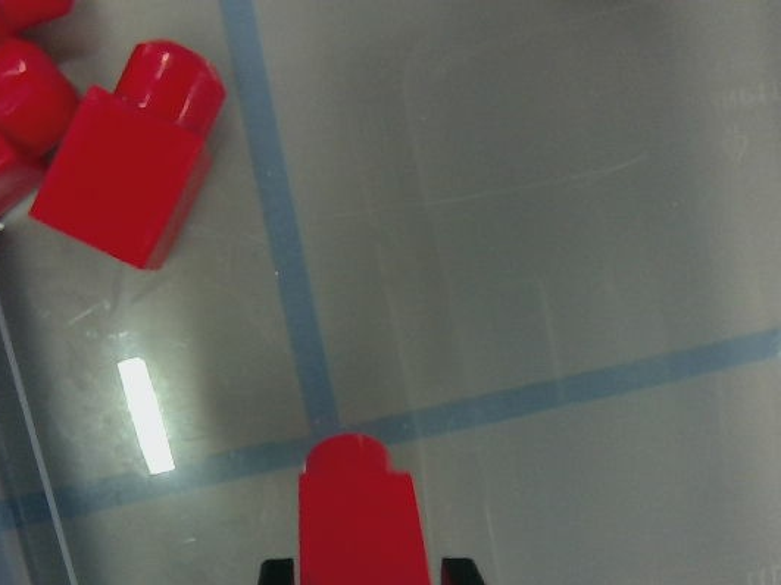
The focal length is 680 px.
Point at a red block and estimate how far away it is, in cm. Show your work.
Pixel: (364, 562)
Endpoints: (301, 550), (424, 548)
Size in the image = sqrt((424 - 301)**2 + (550 - 548)**2) = 123 px
True size ~ 3.0 cm
Depth = focal length * true size / size in the image = 680 * 3.0 / 123 = 16.6 cm
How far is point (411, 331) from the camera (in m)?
0.22
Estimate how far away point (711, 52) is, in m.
0.21
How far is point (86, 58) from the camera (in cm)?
19.8
